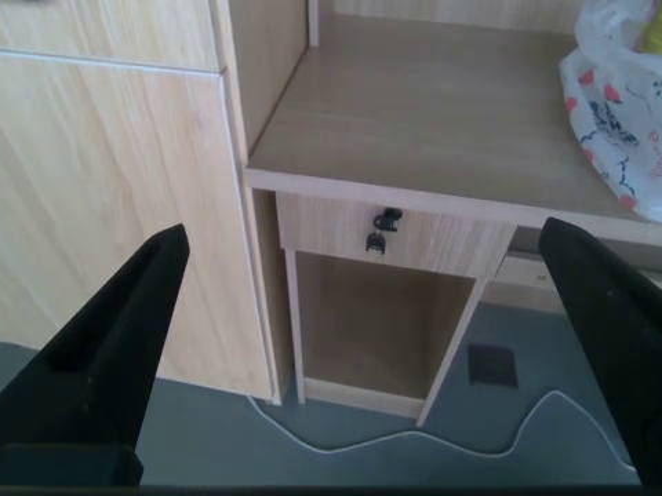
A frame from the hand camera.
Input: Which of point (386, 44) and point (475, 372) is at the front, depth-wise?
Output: point (386, 44)
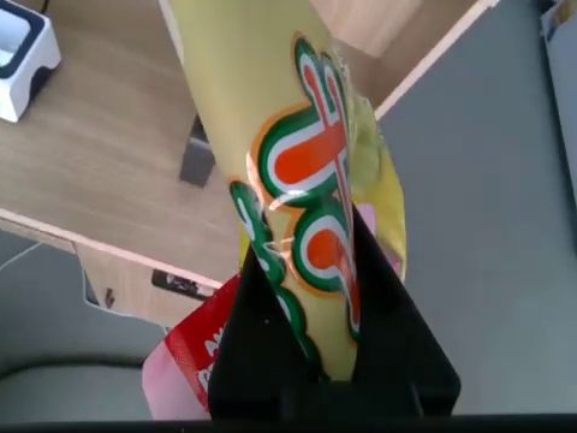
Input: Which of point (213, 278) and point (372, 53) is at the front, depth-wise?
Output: point (213, 278)
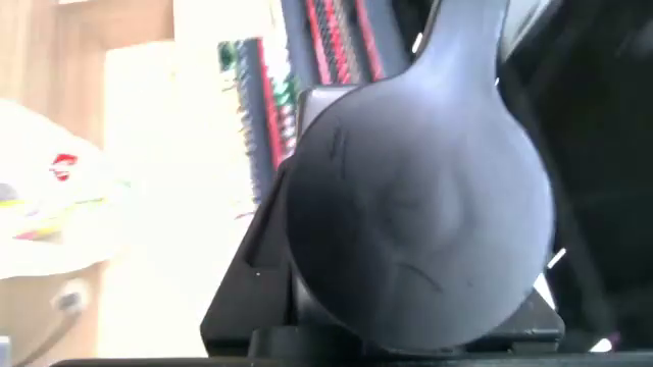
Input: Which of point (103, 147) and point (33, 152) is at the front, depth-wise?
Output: point (33, 152)
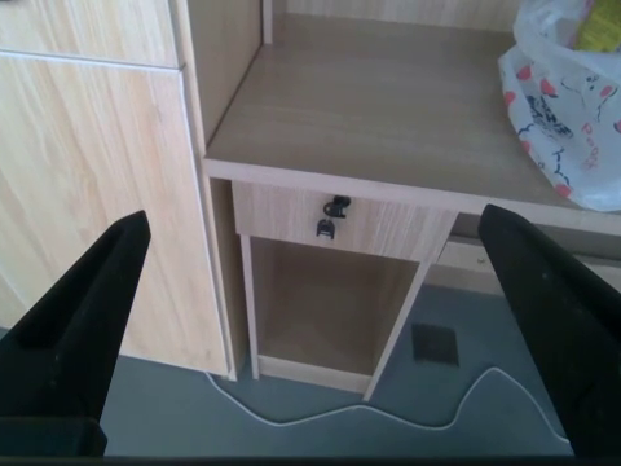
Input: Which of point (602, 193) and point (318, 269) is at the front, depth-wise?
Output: point (602, 193)
